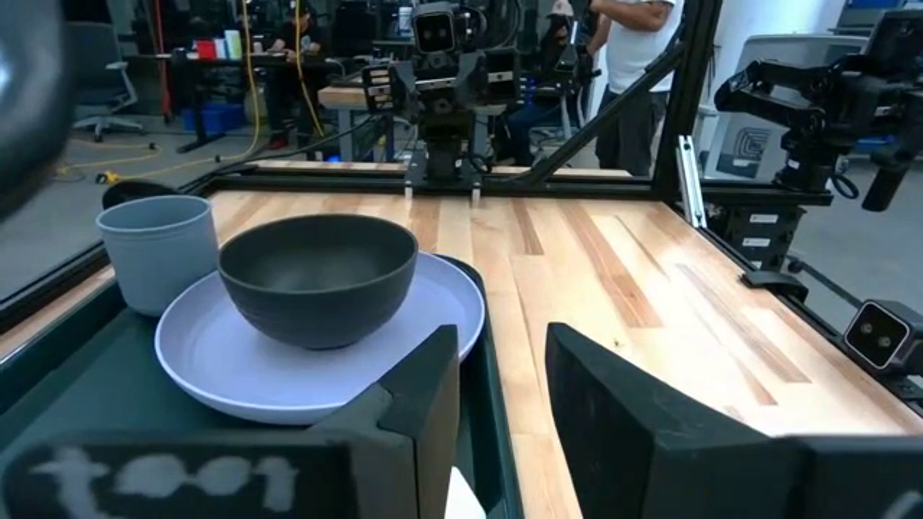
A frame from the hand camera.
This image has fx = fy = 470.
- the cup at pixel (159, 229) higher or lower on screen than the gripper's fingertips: Higher.
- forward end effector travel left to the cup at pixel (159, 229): 10.8 in.
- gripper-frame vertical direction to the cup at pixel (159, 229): Down.
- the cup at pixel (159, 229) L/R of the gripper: Left.
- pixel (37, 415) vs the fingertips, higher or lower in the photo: Lower.
